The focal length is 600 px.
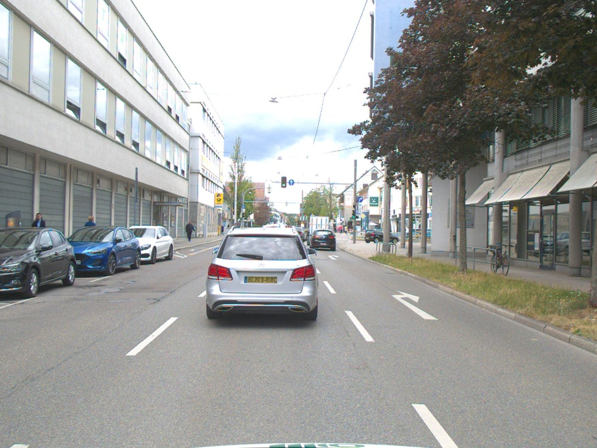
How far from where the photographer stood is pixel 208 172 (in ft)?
224

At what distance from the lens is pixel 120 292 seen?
1402 centimetres

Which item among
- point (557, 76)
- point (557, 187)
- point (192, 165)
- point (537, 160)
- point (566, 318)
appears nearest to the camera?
point (566, 318)

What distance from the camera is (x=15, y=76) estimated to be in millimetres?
19472

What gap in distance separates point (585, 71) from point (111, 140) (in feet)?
76.3

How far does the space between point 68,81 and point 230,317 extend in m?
18.6

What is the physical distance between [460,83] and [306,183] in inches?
1583

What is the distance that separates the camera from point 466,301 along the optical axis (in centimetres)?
1383

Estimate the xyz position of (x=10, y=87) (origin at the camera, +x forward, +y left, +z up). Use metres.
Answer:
(18.71, 9.04, 4.10)

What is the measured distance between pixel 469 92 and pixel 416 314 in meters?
8.49

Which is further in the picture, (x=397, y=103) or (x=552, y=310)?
(x=397, y=103)

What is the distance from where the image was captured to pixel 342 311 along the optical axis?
36.5 feet

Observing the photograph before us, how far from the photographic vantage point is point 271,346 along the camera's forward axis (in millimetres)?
8205

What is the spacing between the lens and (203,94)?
2473 inches

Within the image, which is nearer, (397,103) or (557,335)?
(557,335)

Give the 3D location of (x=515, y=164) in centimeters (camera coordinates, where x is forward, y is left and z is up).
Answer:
(2781, -992, 261)

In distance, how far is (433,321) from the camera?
1039 cm

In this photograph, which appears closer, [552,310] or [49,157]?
[552,310]

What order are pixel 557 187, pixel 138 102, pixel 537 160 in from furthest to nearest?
pixel 138 102 → pixel 537 160 → pixel 557 187

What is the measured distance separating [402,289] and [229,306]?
8369 millimetres

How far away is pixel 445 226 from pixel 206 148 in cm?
3504

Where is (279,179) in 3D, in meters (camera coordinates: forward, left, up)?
(58.05, 1.86, 4.13)

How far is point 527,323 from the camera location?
10.6 m
